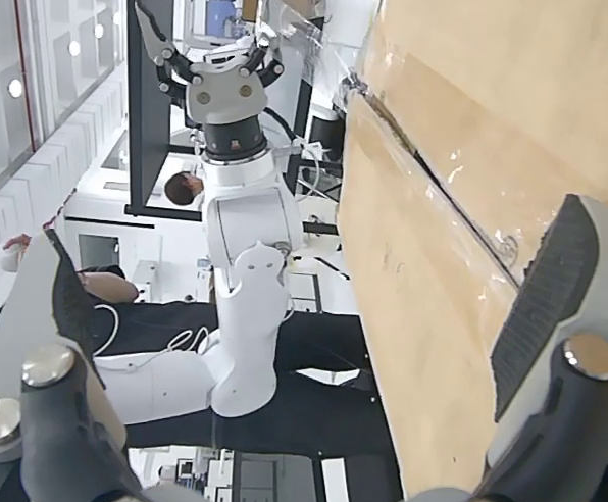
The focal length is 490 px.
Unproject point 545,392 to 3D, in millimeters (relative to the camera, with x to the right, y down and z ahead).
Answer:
(35, 21, 74)

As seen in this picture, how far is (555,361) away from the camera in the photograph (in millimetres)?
75

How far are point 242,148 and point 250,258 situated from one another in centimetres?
11.1

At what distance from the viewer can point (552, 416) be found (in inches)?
2.74

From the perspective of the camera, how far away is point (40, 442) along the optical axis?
72 millimetres

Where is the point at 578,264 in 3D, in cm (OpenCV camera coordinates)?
(4.7, 0.3, 8.3)

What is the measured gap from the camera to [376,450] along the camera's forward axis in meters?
1.07

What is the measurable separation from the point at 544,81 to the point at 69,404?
128mm

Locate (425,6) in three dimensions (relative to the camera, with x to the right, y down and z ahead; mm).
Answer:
(54, -105, 203)

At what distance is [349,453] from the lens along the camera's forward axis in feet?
3.49

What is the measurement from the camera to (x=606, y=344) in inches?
2.88

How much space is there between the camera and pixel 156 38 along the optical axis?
419 mm

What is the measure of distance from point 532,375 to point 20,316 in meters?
0.09

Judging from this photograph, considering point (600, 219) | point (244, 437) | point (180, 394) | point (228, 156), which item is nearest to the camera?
point (600, 219)

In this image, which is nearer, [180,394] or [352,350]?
[180,394]

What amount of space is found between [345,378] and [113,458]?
1.17m

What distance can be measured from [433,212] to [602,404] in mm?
130

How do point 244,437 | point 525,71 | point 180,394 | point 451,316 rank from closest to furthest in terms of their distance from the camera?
point 525,71
point 451,316
point 180,394
point 244,437

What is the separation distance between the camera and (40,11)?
5114 mm

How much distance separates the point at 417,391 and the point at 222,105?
323 millimetres

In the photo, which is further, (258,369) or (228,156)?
(258,369)

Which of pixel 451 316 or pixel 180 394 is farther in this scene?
pixel 180 394

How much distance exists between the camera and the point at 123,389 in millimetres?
618
